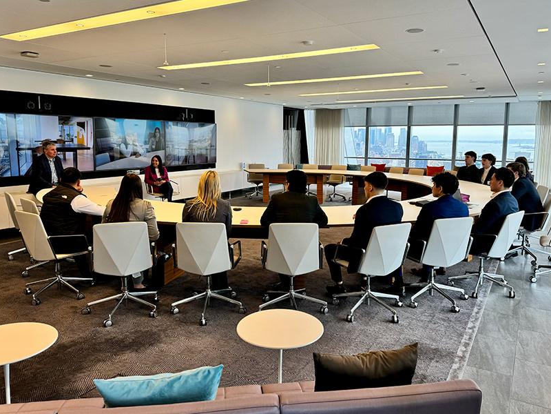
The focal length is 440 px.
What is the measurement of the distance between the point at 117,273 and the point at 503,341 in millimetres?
3275

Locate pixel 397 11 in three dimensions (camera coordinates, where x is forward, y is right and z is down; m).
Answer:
(3.73, 1.04, -1.66)

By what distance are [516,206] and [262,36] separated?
130 inches

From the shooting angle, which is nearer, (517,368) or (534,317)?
(517,368)

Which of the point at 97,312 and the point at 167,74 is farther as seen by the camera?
the point at 167,74

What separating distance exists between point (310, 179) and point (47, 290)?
7.22 m

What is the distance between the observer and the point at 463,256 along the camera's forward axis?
4.30 metres

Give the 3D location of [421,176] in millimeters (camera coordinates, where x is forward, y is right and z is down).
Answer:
(9324, 3123, -639)

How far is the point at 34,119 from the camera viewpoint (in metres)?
7.56

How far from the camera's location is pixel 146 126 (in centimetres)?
989

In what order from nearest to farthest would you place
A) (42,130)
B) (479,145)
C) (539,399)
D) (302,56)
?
(539,399), (302,56), (42,130), (479,145)

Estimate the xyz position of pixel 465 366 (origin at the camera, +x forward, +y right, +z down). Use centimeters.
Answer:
(313, 137, 115)

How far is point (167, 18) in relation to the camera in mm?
4109

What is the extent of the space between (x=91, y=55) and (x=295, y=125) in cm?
1044

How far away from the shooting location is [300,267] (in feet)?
12.7

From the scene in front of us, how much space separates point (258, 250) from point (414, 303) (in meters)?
2.69

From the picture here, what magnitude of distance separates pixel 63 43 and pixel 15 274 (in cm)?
278

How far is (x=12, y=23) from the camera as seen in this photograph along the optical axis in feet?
13.9

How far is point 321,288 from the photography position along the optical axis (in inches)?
190

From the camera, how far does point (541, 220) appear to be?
18.5 ft

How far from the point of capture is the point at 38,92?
25.2 feet

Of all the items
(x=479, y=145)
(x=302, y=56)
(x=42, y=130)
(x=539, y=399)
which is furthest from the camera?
(x=479, y=145)

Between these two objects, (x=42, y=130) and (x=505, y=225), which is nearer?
(x=505, y=225)
